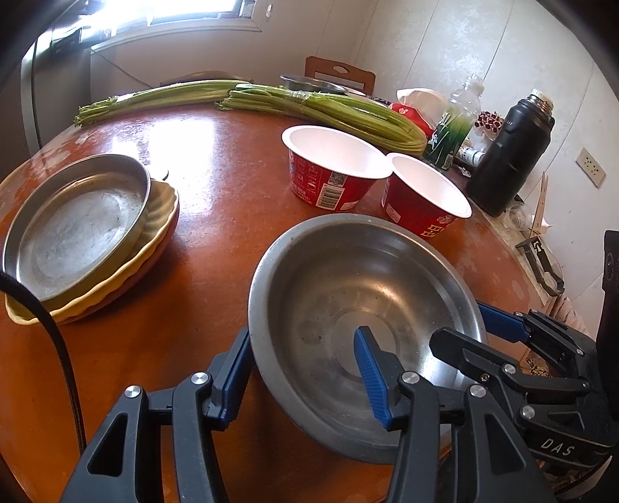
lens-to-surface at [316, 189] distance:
0.20 m
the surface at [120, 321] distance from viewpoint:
0.11 m
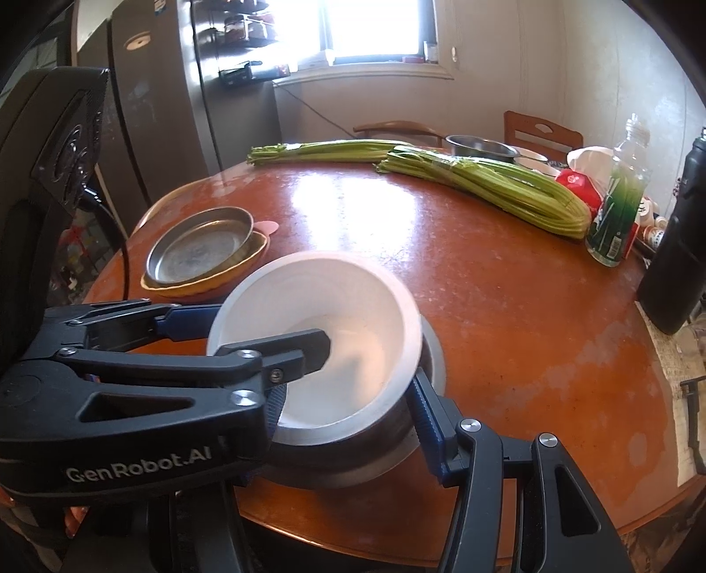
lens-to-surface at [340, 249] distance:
0.31 m
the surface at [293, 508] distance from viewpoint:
0.13 m
